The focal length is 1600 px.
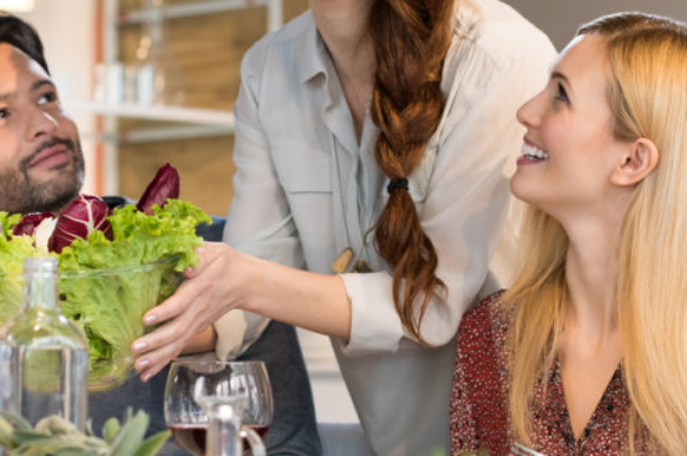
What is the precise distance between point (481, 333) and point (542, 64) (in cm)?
42

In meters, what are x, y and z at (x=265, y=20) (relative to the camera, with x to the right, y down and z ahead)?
(-0.26, -0.70, 5.38)

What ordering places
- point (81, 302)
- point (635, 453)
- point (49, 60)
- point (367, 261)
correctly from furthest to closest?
1. point (49, 60)
2. point (367, 261)
3. point (635, 453)
4. point (81, 302)

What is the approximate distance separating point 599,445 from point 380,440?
18.3 inches

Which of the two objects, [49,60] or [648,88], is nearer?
[648,88]

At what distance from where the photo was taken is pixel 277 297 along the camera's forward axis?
2.09 metres

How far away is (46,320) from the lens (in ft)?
4.51

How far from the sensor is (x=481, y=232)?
229 cm

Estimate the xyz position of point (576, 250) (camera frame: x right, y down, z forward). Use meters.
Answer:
(0.31, 0.03, 2.19)

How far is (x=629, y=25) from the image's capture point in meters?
2.19

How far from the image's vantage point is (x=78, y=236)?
5.53 feet

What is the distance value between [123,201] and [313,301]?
0.98 feet

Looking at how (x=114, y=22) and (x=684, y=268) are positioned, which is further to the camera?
(x=114, y=22)

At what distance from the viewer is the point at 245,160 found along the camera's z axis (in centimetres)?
254

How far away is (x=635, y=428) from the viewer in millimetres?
2011

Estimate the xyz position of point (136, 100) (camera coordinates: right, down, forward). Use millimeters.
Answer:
(-667, -412, 5141)

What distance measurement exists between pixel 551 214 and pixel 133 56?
3.28m

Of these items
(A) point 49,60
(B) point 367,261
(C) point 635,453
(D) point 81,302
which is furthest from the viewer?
(A) point 49,60

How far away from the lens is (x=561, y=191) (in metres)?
2.14

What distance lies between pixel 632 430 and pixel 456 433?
0.93ft

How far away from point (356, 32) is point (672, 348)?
2.30ft

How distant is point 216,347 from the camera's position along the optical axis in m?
2.24

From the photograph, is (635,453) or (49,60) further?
(49,60)
